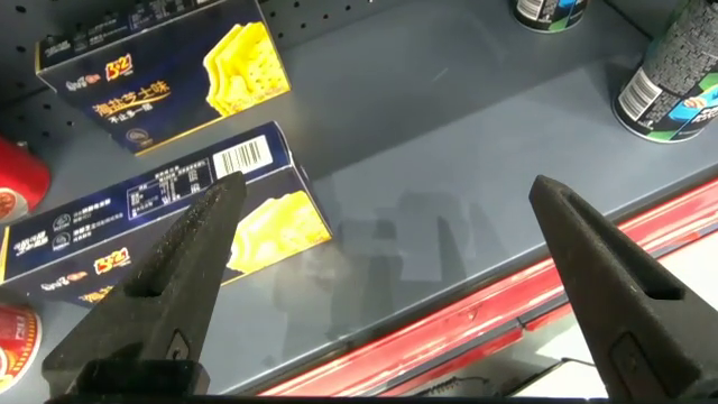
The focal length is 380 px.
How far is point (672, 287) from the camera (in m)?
0.082
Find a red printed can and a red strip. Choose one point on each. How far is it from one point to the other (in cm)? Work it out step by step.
Red printed can: pixel (20, 330), depth ≈ 26.0 cm
Red strip: pixel (664, 228), depth ≈ 27.5 cm
Difference in the image plane ≈ 46.6 cm
Depth difference = 27.5 − 26.0 = 1.5 cm
Total distance = √(difference in the image plane² + depth difference²) = √(46.6² + 1.5²) = 46.6 cm
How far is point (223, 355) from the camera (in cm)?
25.4
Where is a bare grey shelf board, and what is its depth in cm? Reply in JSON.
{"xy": [444, 104], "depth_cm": 33.0}
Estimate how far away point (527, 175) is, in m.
0.292
